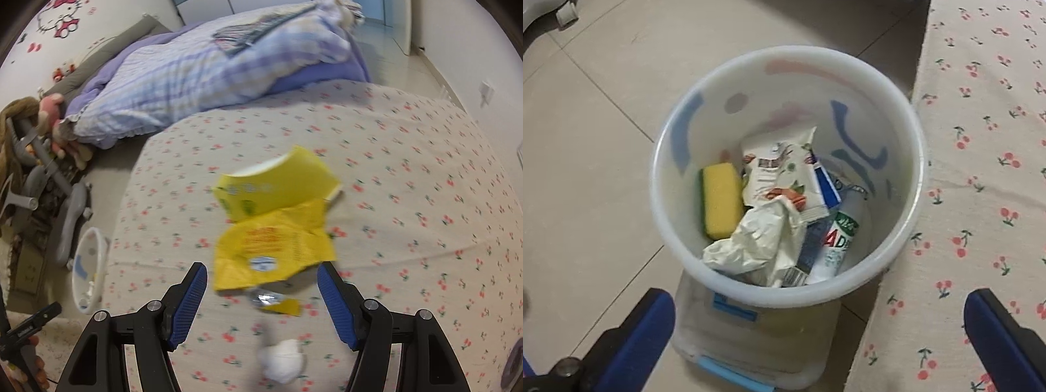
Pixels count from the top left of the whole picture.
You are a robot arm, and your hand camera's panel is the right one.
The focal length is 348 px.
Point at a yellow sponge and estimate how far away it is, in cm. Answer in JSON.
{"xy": [721, 202], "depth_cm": 26.8}
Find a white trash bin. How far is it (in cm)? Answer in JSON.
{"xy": [891, 247], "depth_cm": 19.4}
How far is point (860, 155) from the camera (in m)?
0.332
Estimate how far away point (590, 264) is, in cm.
46.4
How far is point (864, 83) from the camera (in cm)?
24.3
